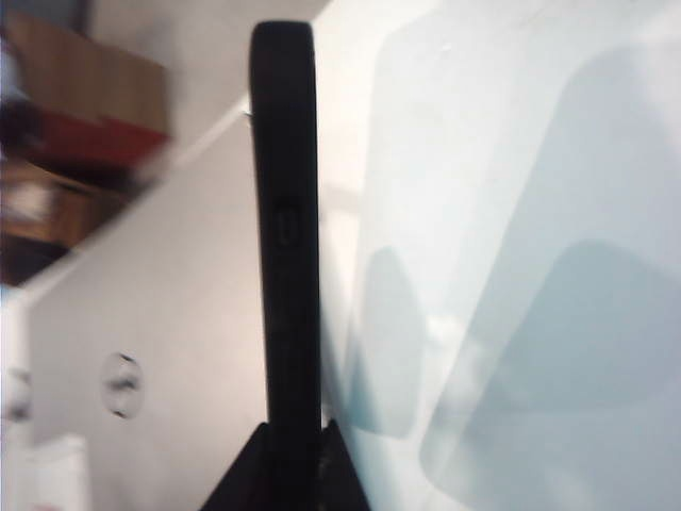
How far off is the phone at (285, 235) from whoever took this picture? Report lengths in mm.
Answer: Estimated at 78 mm.
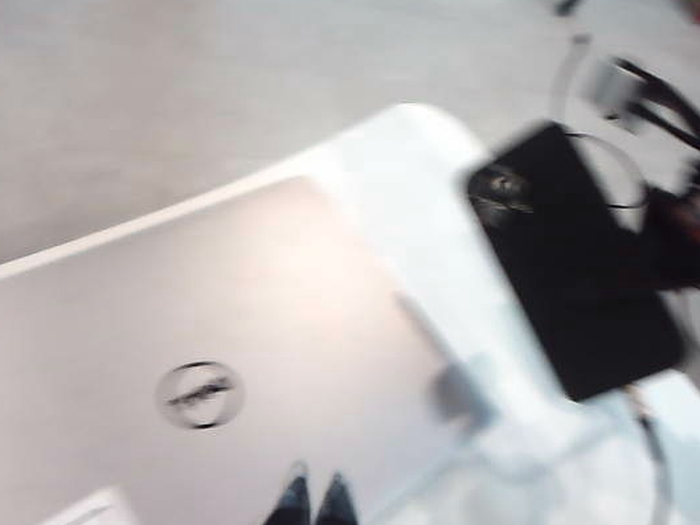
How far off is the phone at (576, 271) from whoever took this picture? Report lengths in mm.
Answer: Estimated at 342 mm.
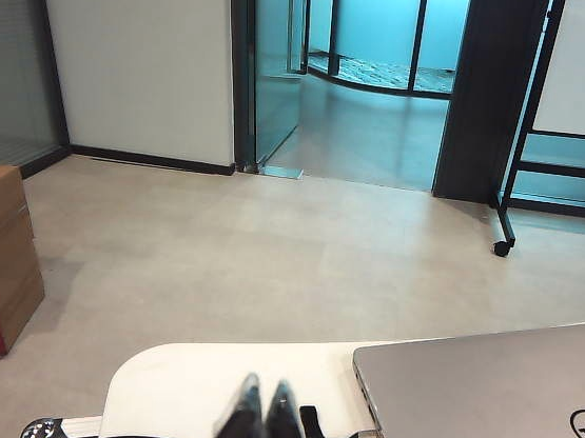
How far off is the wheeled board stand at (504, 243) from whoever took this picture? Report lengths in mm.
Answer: Estimated at 1921 mm.
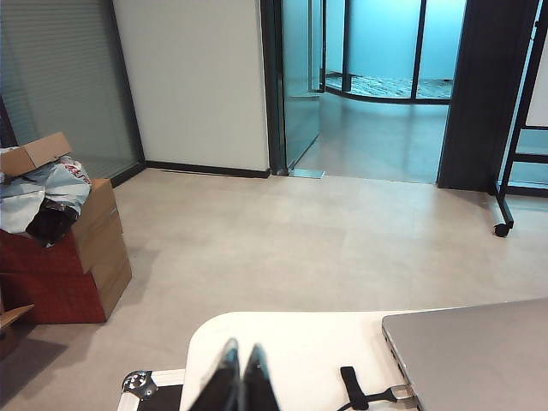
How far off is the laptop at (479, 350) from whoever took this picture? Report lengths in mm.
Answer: Estimated at 370 mm.
